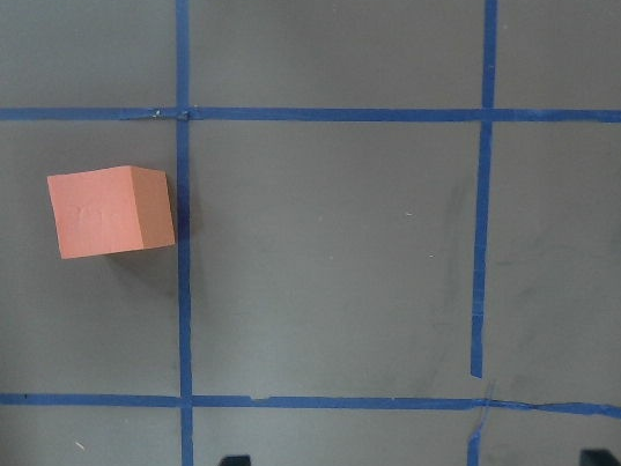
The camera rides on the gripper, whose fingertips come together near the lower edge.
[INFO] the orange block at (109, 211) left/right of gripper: left
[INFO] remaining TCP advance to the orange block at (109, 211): 0.222 meters
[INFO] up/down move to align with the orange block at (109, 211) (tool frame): 0.077 meters up
